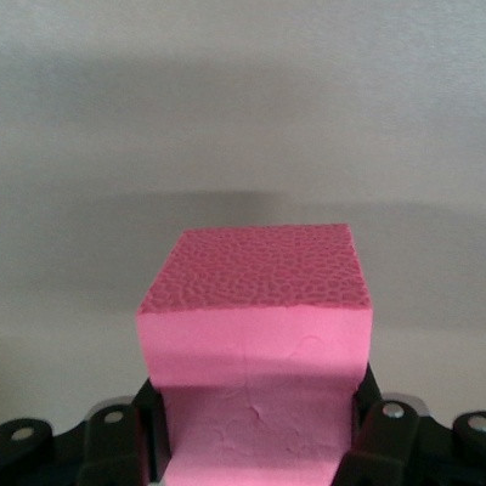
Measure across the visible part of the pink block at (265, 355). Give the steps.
Real span: about 5.8 cm
Endpoints: (143, 355), (367, 355)
Span in pixels = 367 - 143 = 224 px
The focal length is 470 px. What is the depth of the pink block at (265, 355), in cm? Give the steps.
Depth = focal length * real span / span in pixels = 470 * 5.8 / 224 = 12.2 cm
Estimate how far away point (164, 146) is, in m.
0.231
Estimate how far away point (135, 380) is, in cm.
26.7
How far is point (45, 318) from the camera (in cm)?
25.6
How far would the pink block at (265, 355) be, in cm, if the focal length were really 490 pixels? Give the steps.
Depth = focal length * real span / span in pixels = 490 * 5.8 / 224 = 12.7 cm
